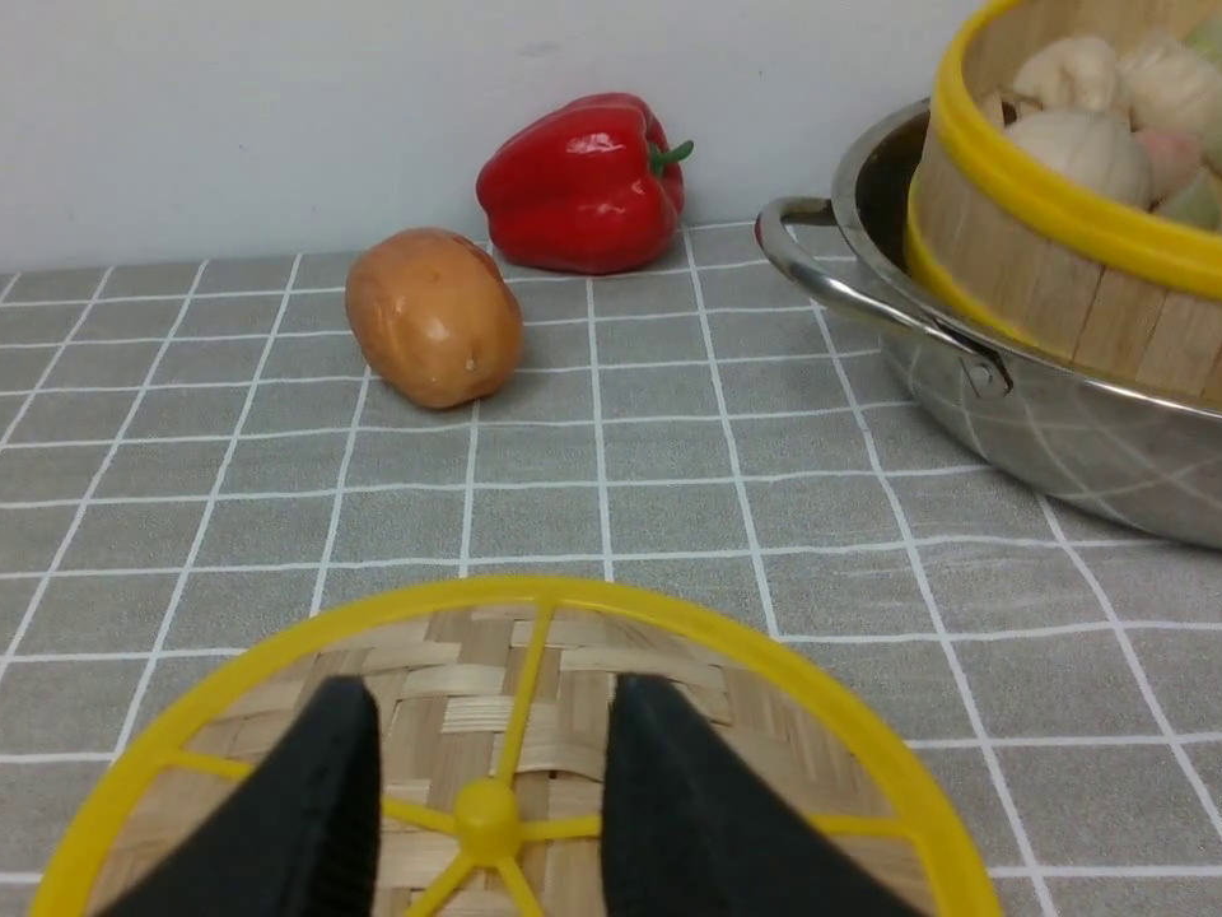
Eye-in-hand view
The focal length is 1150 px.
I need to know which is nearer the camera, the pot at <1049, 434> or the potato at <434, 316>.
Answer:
pot
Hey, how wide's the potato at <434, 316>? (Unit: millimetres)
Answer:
55
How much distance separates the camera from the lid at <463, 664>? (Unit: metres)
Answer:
0.300
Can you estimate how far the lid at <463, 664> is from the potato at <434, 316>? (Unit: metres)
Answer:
0.132
